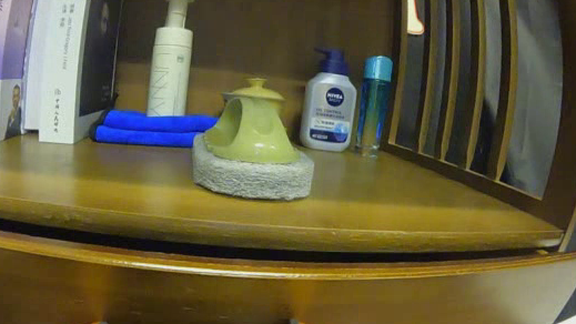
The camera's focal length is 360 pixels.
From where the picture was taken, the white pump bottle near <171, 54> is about 358 mm away.
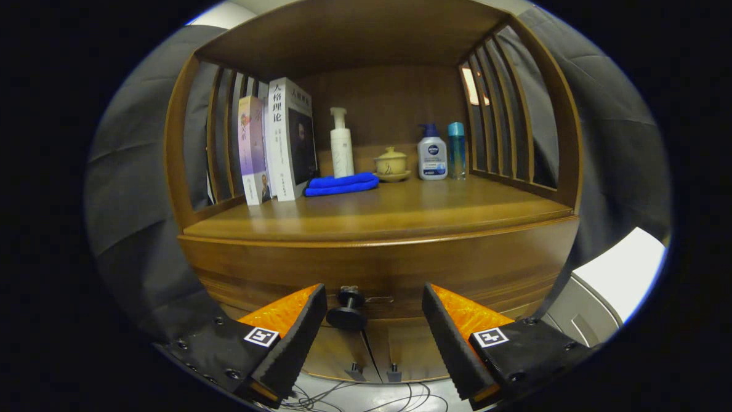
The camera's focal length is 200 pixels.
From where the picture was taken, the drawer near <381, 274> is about 168 mm away.
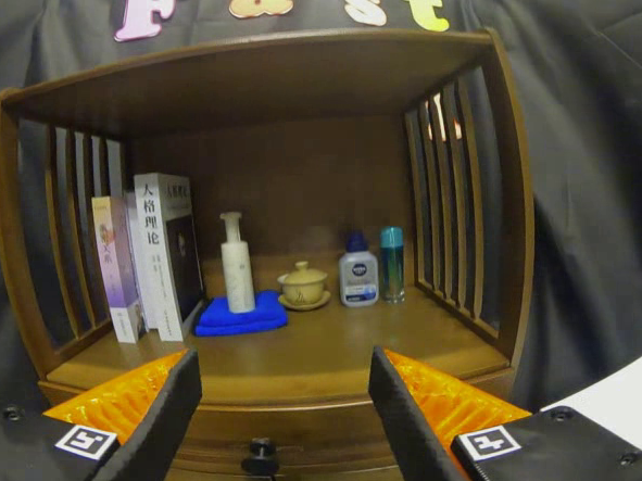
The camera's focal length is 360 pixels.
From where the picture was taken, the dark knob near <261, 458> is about 289 mm away.
